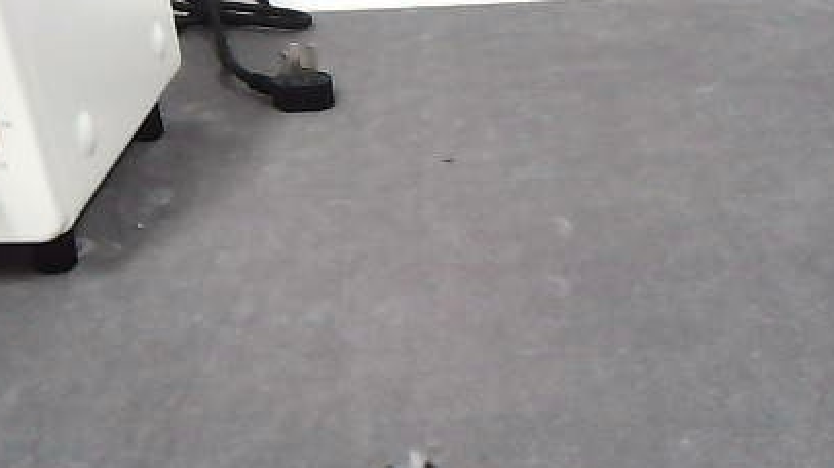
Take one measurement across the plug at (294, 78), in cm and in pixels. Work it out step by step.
Actual size ≈ 3.8 cm
Edges: (270, 78), (331, 78)
Size in the image = 331 − 270 = 61 px
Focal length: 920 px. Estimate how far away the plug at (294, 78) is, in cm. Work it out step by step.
Depth = focal length × actual size ÷ size in the image = 920 × 3.8 ÷ 61 = 57.3 cm
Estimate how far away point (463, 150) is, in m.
0.508
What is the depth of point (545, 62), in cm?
61.7
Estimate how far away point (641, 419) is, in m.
0.319
